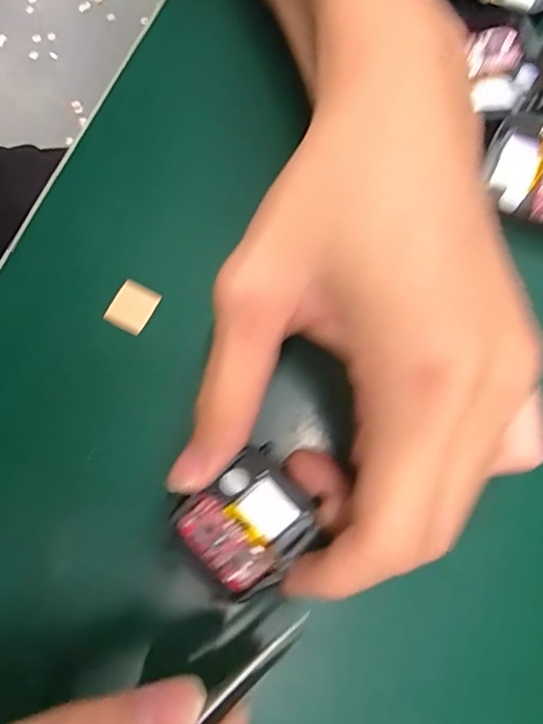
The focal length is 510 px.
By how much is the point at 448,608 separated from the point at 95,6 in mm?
1310

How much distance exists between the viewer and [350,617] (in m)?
0.292

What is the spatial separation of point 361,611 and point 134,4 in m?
1.273

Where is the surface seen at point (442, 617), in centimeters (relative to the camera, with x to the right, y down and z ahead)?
(9.4, 14.0, 28.5)

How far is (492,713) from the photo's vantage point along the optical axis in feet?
0.860

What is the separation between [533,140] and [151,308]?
0.512 ft

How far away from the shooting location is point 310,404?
0.678 feet

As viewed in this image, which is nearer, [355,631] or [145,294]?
[145,294]

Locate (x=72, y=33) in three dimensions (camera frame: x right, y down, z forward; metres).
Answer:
(-0.433, -0.711, 1.107)

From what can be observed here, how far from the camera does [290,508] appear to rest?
16.4cm

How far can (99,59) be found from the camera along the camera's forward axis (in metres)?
1.121

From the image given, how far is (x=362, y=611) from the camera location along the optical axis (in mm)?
292

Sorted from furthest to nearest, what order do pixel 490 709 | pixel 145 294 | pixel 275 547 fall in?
1. pixel 490 709
2. pixel 145 294
3. pixel 275 547

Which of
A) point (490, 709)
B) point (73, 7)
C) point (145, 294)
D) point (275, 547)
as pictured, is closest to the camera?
point (275, 547)

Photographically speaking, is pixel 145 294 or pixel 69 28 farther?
pixel 69 28

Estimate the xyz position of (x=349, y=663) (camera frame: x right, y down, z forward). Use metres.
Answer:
(0.043, 0.165, 0.281)

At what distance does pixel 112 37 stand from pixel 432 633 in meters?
1.266

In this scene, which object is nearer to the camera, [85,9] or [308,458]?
[308,458]

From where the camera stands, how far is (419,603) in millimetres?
289

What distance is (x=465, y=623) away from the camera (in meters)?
0.281

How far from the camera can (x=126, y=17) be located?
1109 mm

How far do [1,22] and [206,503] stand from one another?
4.398ft
